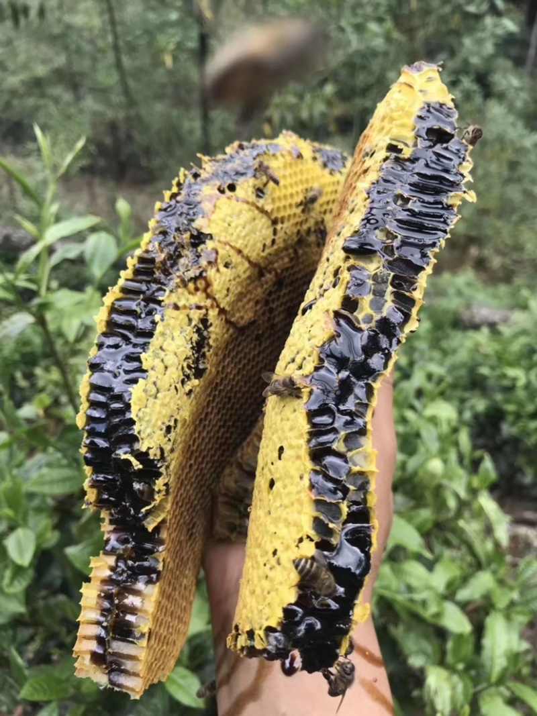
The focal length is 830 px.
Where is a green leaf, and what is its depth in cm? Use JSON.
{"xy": [57, 235], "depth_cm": 69.7}
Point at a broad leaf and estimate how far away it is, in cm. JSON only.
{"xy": [495, 645], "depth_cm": 81.2}
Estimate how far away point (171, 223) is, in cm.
57.1
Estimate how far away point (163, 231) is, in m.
0.57
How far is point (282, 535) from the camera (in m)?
0.47
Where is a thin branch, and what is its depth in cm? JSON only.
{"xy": [58, 362], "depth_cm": 74.4}
